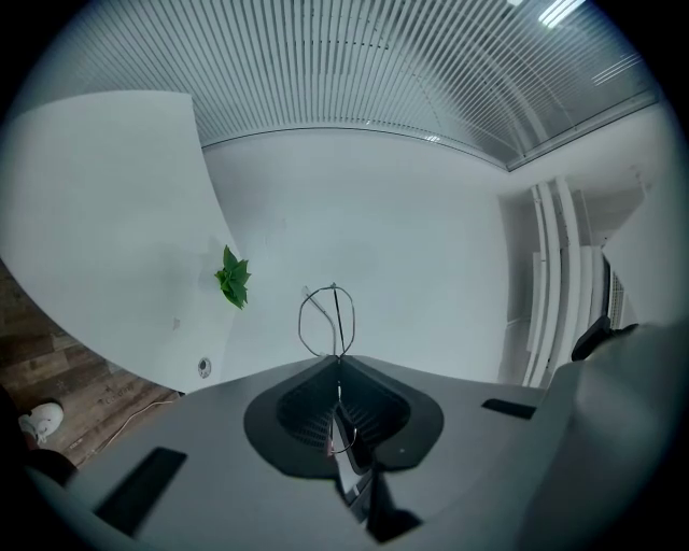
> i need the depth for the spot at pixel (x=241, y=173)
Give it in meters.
0.545 meters.
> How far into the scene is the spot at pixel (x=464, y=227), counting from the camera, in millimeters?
729 millimeters.
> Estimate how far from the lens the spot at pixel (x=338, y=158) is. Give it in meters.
0.569 meters.
